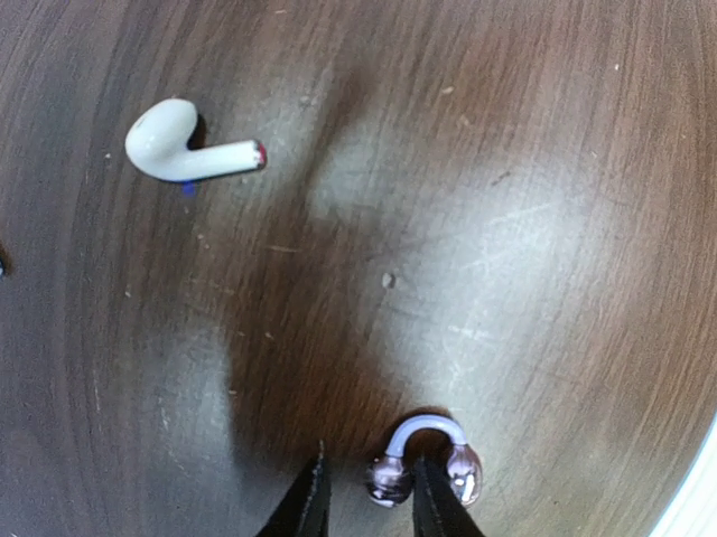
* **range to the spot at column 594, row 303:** 9.6 centimetres
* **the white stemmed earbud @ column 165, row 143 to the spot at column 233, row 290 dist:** 3.8 centimetres
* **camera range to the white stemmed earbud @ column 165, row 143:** 7.1 centimetres
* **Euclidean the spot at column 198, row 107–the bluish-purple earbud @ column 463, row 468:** 11.6 centimetres
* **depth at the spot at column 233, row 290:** 8.5 centimetres
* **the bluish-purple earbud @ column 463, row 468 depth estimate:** 9.3 centimetres
